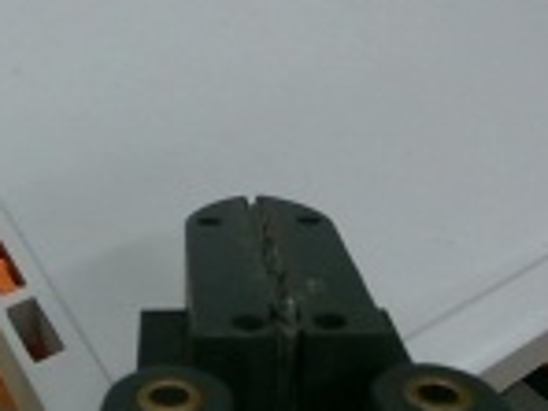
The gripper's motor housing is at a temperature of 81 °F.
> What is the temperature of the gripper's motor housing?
The gripper's motor housing is at 81 °F.
> Report the depth value at the point at pixel (368, 9).
0.171 m
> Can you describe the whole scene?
A dark gripper with its two jaws together reaches in from the bottom of the view, with brass-coloured rings near its base. Behind it is a mostly bare, pale surface with edges visible at the lower left and lower right. Some orange shows through openings in a white piece at the left edge.
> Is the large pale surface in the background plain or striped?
Plain
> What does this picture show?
A dark gripper with closed jaws is held over a plain white surface.
